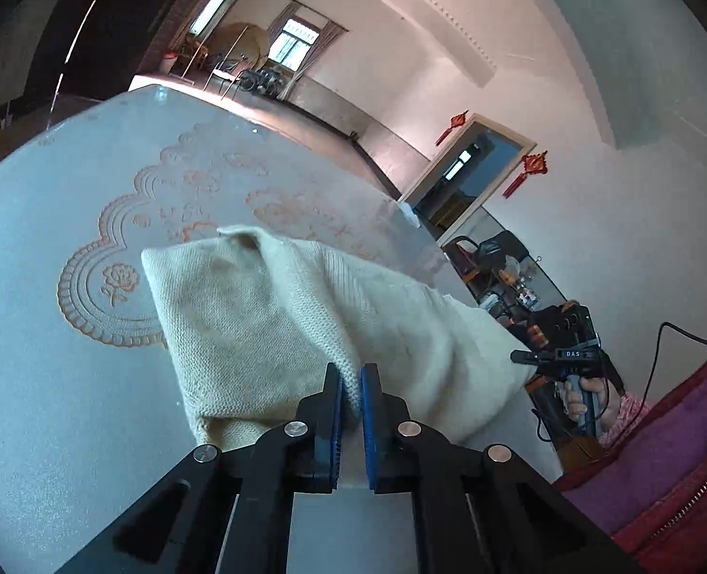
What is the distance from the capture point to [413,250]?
1.460ft

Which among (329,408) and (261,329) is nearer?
(329,408)

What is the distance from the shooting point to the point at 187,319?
0.115 metres

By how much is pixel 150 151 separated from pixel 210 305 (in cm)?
19.7

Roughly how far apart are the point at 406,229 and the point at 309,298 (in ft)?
1.253

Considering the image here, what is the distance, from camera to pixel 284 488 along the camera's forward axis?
55 millimetres

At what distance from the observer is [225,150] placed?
28.9 centimetres

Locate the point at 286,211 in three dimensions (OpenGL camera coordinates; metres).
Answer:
(-0.068, 0.077, -0.288)

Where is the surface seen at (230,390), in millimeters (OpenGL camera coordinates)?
(-48, -40, -103)

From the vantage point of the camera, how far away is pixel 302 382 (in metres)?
0.121

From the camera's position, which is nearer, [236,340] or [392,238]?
[236,340]

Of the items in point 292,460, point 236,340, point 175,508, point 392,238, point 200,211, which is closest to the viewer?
point 175,508

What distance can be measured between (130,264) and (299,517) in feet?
0.595

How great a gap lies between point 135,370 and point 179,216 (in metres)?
0.123

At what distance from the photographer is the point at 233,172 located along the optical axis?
0.273 metres

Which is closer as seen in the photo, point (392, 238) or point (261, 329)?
point (261, 329)

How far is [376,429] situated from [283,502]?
36 millimetres

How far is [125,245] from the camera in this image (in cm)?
14.3

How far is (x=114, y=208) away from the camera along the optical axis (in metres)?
0.147

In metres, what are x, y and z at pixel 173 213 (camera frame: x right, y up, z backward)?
(-0.133, 0.055, -0.184)

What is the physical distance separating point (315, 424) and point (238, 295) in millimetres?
82

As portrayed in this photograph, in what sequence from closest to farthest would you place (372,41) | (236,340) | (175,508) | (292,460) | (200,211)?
1. (175,508)
2. (292,460)
3. (236,340)
4. (200,211)
5. (372,41)

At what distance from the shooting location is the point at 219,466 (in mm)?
59
